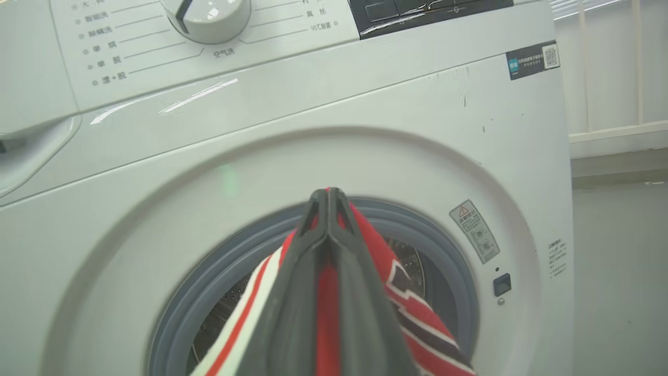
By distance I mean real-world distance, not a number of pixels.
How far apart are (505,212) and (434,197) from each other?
85 millimetres

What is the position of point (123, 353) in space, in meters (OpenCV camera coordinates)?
(-0.180, 0.150, 0.214)

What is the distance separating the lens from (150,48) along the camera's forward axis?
0.549 feet

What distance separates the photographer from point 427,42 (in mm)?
207

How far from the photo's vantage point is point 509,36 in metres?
0.223

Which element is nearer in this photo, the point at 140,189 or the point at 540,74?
the point at 140,189

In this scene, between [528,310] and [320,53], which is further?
[528,310]

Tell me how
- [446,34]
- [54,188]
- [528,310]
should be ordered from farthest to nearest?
[528,310] → [446,34] → [54,188]

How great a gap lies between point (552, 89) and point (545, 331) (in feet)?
0.944

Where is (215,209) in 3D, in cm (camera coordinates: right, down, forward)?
(-9.3, 2.3, 20.7)

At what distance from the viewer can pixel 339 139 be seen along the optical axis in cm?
21.3

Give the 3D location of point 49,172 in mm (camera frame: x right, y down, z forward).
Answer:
(-188, -5, 164)

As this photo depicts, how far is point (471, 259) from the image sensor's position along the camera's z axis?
282 mm

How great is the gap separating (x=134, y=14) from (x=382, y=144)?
0.655 ft

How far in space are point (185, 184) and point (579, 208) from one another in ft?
5.174

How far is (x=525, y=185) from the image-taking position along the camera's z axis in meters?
0.254

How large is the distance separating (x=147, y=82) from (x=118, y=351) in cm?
22.5

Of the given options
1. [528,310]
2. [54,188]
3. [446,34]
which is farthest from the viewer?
[528,310]

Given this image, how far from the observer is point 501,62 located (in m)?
0.225

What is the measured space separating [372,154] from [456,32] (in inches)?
4.83

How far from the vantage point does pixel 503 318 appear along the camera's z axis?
0.310 meters

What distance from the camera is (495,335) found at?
0.314m
